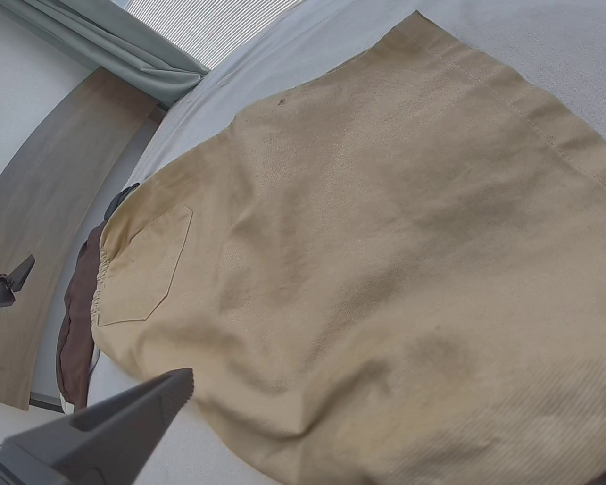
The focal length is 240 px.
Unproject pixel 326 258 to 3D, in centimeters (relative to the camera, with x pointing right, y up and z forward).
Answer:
(1.2, -0.8, 12.2)

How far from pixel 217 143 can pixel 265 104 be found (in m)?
0.06

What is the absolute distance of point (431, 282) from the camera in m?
0.09

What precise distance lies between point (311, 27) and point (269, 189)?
16.39 inches

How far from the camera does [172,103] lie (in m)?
1.09

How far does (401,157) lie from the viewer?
0.391 feet

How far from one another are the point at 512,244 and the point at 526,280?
14 mm

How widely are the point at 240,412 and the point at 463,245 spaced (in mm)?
113

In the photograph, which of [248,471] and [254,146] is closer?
[248,471]

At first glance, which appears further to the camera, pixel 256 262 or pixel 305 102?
pixel 305 102

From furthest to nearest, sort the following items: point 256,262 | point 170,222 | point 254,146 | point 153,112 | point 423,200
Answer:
point 153,112 → point 170,222 → point 254,146 → point 256,262 → point 423,200

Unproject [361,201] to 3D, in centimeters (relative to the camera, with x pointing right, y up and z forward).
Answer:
(3.0, 2.1, 12.3)

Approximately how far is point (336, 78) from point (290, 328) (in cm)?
18.5

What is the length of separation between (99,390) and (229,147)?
38.1cm

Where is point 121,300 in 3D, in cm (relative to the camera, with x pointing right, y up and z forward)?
(-17.6, -5.5, 20.0)

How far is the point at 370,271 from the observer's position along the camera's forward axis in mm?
104

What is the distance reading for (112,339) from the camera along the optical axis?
6.80 inches

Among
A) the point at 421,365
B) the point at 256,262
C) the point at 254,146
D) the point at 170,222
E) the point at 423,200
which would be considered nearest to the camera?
the point at 421,365

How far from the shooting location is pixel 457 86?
0.11m

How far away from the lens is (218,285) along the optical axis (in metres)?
0.13

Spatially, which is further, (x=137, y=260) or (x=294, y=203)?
(x=137, y=260)

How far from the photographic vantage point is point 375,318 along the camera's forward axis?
0.09 m

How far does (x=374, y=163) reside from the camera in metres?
0.13
